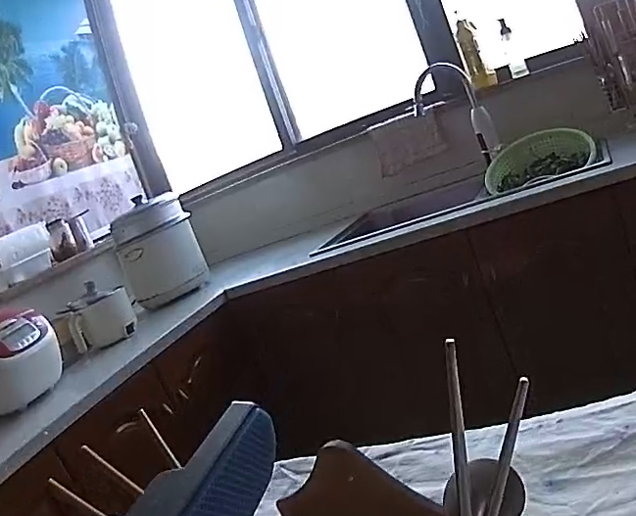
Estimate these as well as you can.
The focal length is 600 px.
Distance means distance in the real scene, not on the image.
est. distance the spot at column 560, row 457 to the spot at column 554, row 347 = 97 centimeters
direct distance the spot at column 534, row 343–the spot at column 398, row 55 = 118 centimeters
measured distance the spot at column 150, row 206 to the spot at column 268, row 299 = 52 centimeters
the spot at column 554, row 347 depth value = 136 centimeters
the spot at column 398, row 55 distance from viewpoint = 206 centimeters
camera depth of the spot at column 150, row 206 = 184 centimeters
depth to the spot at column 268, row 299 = 164 centimeters
